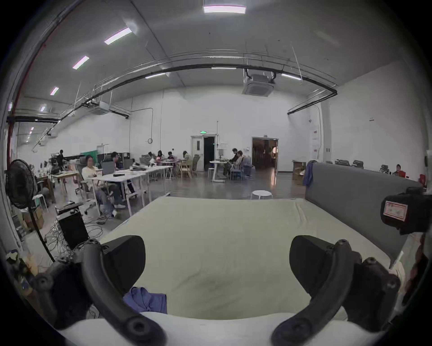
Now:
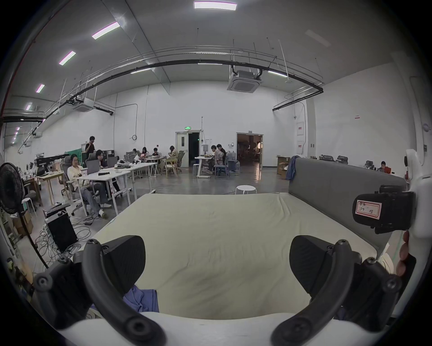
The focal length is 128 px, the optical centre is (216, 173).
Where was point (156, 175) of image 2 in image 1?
[171, 178]
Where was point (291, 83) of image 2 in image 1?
[305, 86]
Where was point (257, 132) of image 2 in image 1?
[273, 136]
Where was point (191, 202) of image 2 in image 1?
[207, 207]
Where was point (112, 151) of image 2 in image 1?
[128, 154]
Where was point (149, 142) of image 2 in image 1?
[165, 146]
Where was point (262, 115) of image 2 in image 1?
[277, 119]
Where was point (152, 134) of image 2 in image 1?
[168, 138]
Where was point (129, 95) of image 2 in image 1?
[144, 100]
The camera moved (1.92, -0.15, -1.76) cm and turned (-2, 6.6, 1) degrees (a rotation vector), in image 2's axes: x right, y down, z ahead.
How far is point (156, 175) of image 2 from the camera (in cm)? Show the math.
Same point in image 1: (171, 178)
Lens distortion: too large to triangulate
Estimated depth ≈ 504.0 cm
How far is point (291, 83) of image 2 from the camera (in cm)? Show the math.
Same point in image 1: (305, 86)
Lens distortion: too large to triangulate
Estimated depth ≈ 540.4 cm
